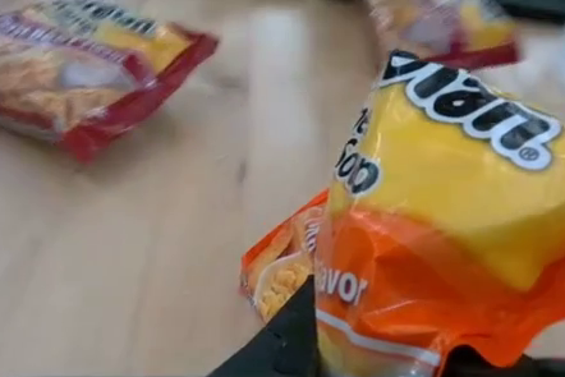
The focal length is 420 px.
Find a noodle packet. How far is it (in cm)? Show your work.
Location: (458, 32)
Opposite edges: (377, 34), (515, 34)
Apparent span = 515 - 377 = 138 px
Actual span: about 11.1 cm
Distance from the camera = focal length * actual span / apparent span = 420 * 11.1 / 138 = 33.8 cm
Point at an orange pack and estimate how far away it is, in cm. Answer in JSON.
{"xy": [481, 189], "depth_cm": 6.5}
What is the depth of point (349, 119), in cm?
29.5
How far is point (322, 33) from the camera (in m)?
0.37
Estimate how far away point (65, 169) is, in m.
0.22
